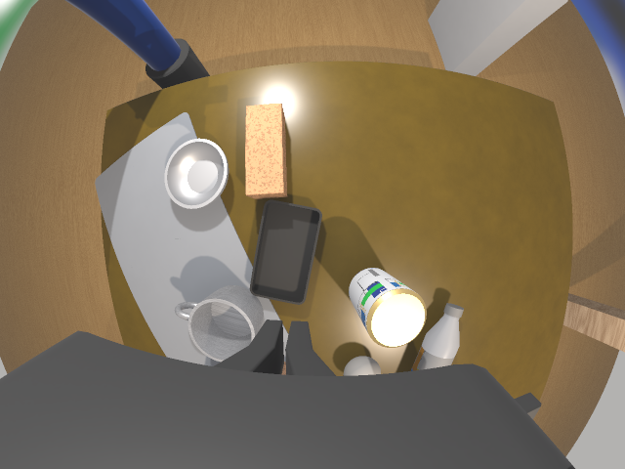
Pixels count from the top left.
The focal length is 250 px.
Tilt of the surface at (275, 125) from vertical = 89 deg
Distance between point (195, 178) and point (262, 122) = 13 centimetres
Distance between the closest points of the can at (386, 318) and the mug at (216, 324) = 12 centimetres
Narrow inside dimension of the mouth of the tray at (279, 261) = 7 centimetres
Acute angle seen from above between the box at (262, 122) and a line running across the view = 88 deg
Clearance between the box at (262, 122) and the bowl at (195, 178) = 3 centimetres
